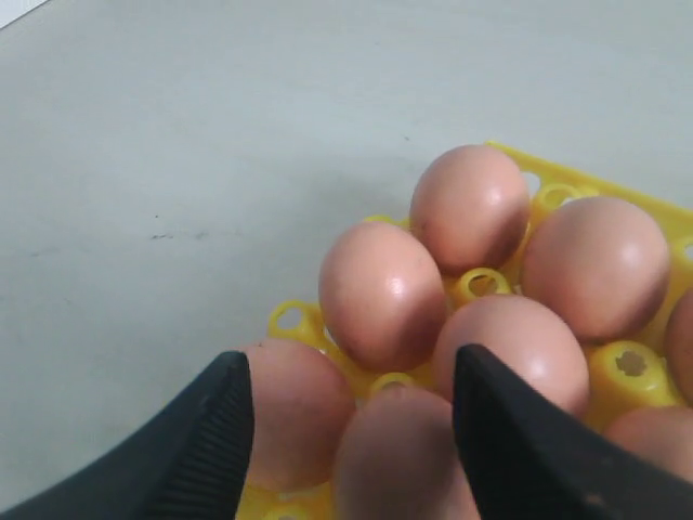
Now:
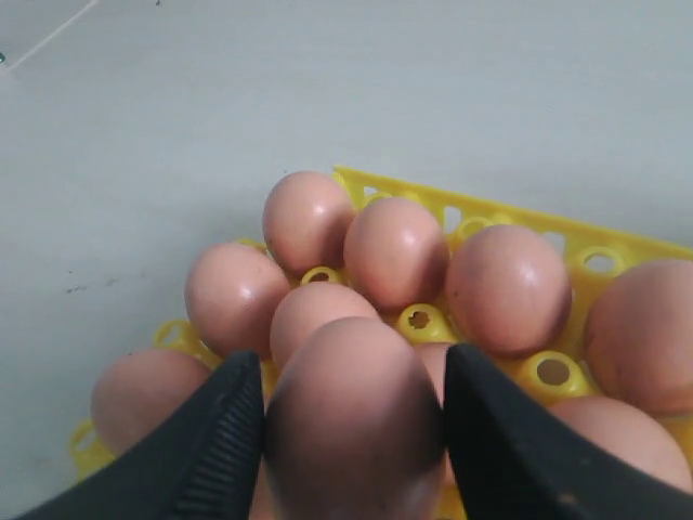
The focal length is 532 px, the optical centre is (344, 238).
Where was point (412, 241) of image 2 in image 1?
[637, 259]
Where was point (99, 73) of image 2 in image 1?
[195, 1]
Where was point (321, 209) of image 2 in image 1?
[498, 197]
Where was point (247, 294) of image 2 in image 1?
[404, 290]
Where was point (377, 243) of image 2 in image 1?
[589, 255]
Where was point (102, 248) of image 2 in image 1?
[192, 195]
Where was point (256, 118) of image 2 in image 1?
[372, 72]
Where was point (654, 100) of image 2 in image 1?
out of view
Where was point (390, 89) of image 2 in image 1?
[537, 58]
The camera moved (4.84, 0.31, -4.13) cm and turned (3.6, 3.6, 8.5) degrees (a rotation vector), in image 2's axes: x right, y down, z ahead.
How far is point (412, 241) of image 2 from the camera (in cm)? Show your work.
In image 1: (637, 259)
Lens distortion: small
Corrected for the turn = (637, 259) rotated by (-3.6, -3.6, -8.5) degrees = (598, 251)
Disparity in x = 598 - 412 = 186 px
Pixels from centre = 598 - 344 = 254 px
Depth = (focal length × move right - pixels from centre × move ahead) / disparity = (532 × 4.84 - 254 × (-4.13)) / 186 = (2574.88 - (-1049.02)) / 186 = 3623.9 / 186 = 19.5 cm
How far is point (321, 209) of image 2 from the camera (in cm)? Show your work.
In image 1: (498, 197)
Lens distortion: small
Corrected for the turn = (498, 197) rotated by (-3.6, -3.6, -8.5) degrees = (457, 211)
Disparity in x = 457 - 321 = 136 px
Pixels from centre = 457 - 344 = 113 px
Depth = (focal length × move right - pixels from centre × move ahead) / disparity = (532 × 4.84 - 113 × (-4.13)) / 136 = (2574.88 - (-466.69)) / 136 = 3041.57 / 136 = 22.4 cm
